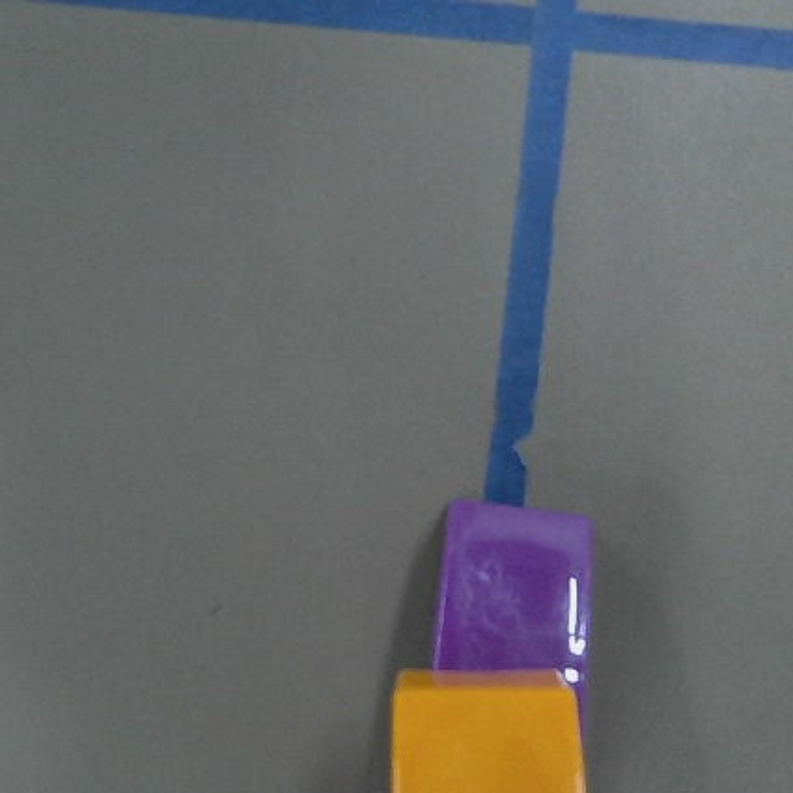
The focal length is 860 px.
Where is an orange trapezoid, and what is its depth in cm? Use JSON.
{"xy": [489, 784], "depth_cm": 14.7}
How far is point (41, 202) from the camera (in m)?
0.21
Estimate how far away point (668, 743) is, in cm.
19.9
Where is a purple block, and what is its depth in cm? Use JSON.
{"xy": [514, 586], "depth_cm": 17.8}
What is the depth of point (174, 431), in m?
0.21
